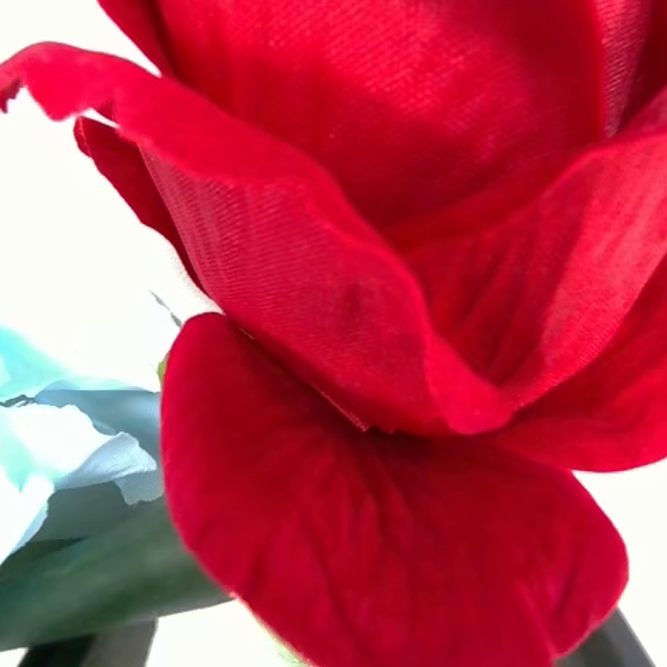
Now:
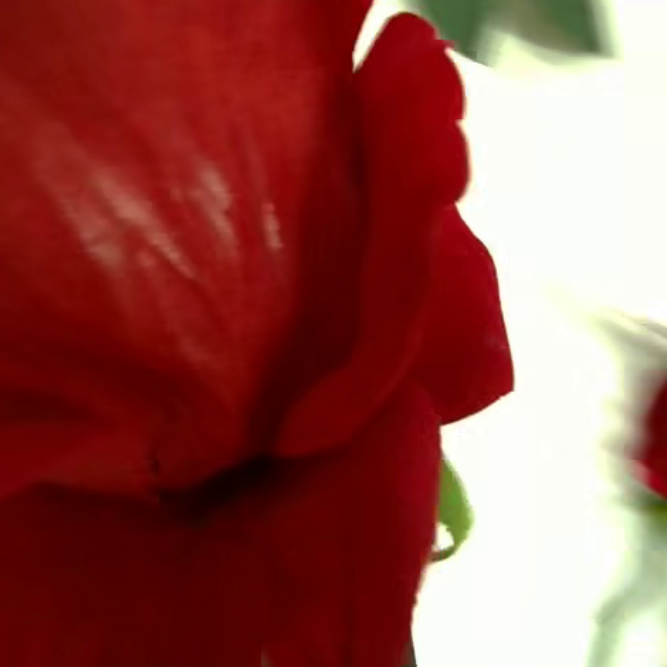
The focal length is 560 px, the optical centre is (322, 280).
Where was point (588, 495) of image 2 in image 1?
out of view
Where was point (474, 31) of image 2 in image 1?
out of view
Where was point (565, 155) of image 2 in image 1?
out of view
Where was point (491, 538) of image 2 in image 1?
out of view
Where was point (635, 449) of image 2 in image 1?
out of view
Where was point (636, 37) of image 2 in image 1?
out of view
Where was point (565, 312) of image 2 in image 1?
out of view
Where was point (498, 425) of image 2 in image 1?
out of view
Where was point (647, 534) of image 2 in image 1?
out of view
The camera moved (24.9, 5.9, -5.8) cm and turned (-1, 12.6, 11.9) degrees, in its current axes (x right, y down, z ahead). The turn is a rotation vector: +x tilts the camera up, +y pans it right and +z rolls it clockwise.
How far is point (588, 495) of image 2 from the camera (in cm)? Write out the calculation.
Match in image 1: out of view, so can't triangulate
Estimated depth ≈ 28.6 cm
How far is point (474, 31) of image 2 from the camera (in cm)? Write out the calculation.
Match in image 1: out of view, so can't triangulate
Estimated depth ≈ 22.6 cm
